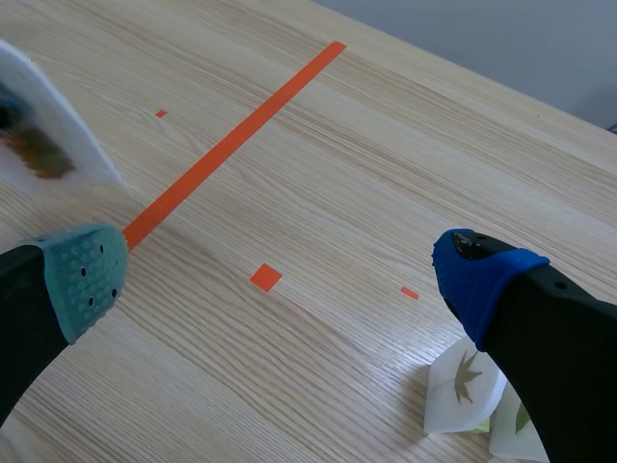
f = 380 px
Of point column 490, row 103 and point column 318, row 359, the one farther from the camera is point column 490, row 103.
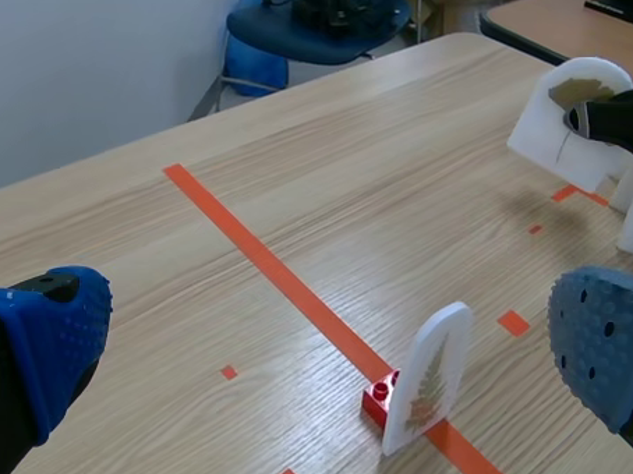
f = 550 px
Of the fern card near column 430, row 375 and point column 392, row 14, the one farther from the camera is point column 392, row 14.
